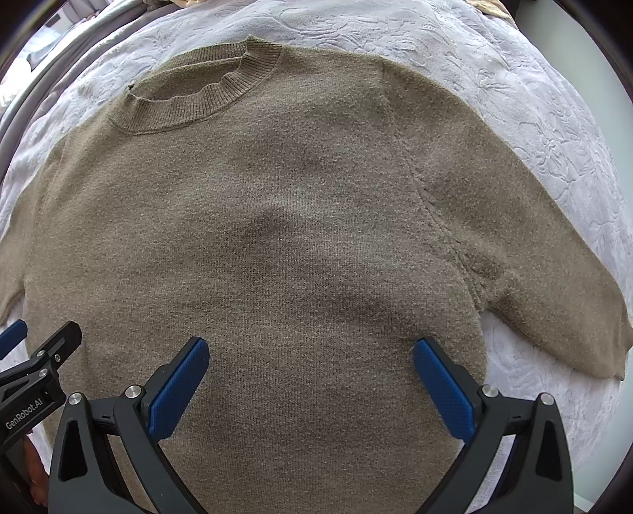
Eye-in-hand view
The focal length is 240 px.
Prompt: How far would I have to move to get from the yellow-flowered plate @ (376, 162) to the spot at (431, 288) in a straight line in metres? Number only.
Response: Not in this picture.

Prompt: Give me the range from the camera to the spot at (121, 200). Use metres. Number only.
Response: 0.141

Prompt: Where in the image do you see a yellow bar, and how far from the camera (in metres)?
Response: Not in view.

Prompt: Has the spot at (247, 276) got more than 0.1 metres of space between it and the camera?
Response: Yes.

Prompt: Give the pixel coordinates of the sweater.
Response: (300, 237)

